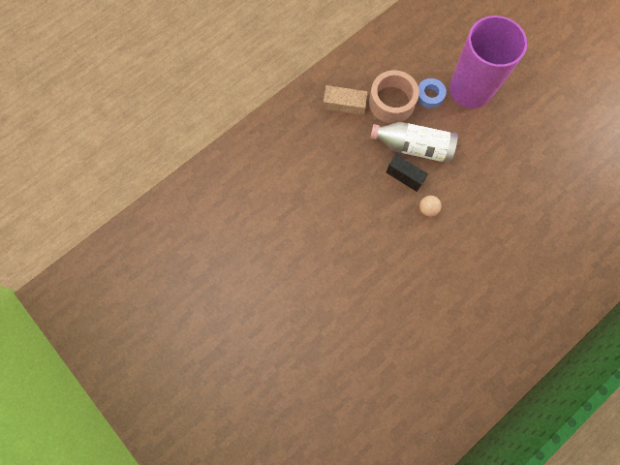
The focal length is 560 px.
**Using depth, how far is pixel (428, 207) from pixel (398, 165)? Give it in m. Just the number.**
0.105

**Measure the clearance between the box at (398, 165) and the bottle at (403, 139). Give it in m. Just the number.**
0.015

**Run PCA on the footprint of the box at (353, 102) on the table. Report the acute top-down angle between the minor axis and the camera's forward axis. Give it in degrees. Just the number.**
9

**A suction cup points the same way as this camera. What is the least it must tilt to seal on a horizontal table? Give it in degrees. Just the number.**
15

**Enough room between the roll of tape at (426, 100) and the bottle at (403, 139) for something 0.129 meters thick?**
No.

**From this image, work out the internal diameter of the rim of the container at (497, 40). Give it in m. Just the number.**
0.102

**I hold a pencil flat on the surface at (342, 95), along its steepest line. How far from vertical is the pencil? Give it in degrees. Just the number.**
90

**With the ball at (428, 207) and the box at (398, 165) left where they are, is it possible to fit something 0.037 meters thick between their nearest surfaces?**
No.

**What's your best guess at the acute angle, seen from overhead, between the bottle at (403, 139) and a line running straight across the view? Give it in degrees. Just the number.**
13

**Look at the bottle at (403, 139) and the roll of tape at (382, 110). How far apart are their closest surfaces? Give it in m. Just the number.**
0.015

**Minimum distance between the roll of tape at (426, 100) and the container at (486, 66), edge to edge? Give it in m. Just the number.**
0.014

